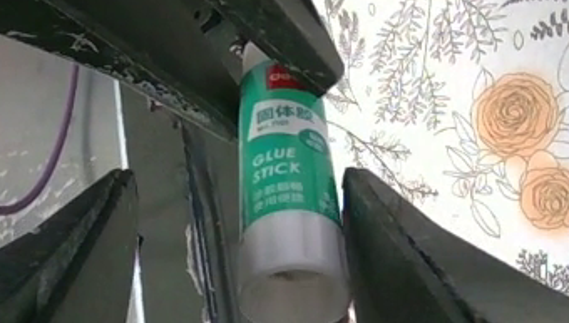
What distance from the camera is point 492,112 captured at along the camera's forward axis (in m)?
0.342

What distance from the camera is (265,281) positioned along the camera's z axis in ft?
0.438

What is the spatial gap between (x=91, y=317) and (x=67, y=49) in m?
0.056

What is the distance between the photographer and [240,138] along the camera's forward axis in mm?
160

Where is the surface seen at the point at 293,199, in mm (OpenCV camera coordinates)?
(2, 7, 140)

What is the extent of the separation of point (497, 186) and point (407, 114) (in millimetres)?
62

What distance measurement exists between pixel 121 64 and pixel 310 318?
6.2 centimetres

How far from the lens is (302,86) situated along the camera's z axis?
0.159 metres

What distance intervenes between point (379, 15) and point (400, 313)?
0.317 metres

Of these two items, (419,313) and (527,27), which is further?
(527,27)

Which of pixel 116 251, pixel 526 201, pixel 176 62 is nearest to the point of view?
pixel 116 251

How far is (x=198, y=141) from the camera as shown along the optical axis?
47.1 centimetres

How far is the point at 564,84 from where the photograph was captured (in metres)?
0.321

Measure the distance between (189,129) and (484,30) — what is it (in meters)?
0.208

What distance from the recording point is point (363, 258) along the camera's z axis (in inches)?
4.98

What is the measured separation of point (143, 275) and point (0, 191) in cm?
22.6

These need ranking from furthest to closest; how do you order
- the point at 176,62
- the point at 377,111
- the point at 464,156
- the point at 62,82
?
the point at 62,82
the point at 377,111
the point at 464,156
the point at 176,62

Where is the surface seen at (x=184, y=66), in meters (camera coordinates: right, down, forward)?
(-0.022, -0.021, 0.156)

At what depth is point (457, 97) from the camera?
1.163 feet

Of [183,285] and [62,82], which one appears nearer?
[183,285]

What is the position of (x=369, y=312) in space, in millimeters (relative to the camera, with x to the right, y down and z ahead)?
(14, 24, 122)

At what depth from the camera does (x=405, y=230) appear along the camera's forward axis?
0.109 m

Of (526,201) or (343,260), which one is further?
(526,201)
